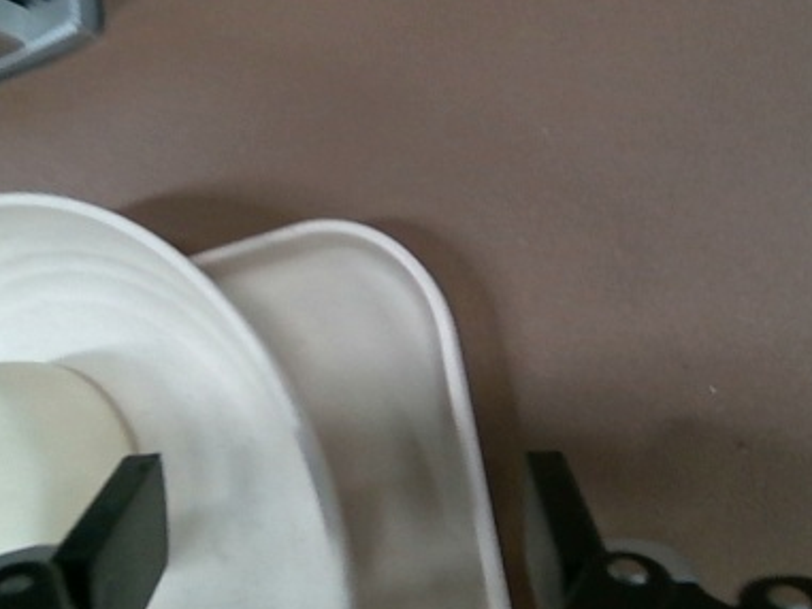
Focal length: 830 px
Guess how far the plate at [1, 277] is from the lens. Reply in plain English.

Close to 234 millimeters.

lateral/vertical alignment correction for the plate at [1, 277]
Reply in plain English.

101 millimeters left and 25 millimeters up, roughly.

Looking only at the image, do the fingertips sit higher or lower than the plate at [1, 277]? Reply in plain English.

The fingertips are lower in the image.

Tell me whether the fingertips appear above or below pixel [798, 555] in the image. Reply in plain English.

The fingertips appear above pixel [798, 555] in the image.

